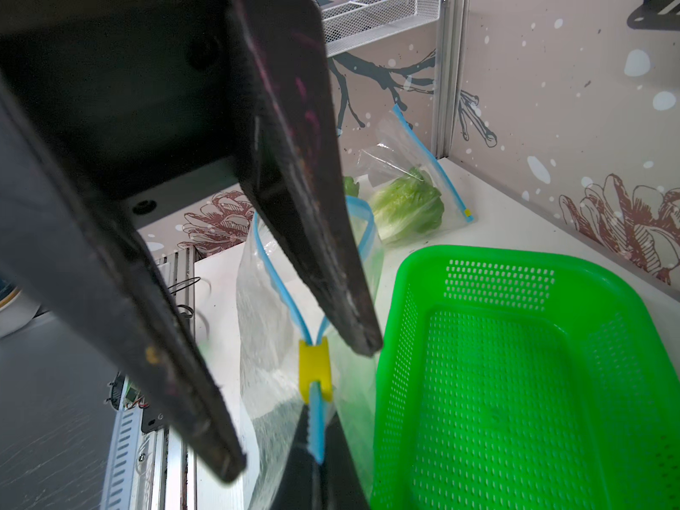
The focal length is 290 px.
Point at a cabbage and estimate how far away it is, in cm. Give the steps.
Position in the image: (406, 206)
Edges: (398, 178), (415, 232)
Apparent size = sqrt((415 - 398)^2 + (232 - 178)^2) = 57 px
Physical size: about 10.4 cm
Depth = focal length * physical size / apparent size = 290 * 10.4 / 57 = 52.9 cm
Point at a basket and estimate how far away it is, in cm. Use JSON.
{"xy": [534, 409], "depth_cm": 35.3}
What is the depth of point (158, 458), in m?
0.415
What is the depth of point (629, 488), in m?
0.268
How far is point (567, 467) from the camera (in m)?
0.312
